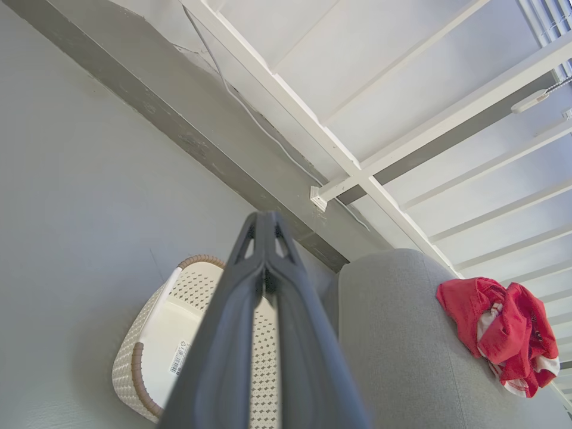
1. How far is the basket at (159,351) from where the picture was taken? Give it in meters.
0.476
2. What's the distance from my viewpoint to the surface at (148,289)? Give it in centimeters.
51.1
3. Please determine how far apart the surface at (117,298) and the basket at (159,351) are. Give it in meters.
0.115
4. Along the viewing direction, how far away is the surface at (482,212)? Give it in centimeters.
110.4
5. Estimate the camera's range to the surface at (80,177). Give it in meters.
0.504
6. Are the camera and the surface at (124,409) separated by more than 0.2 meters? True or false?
True
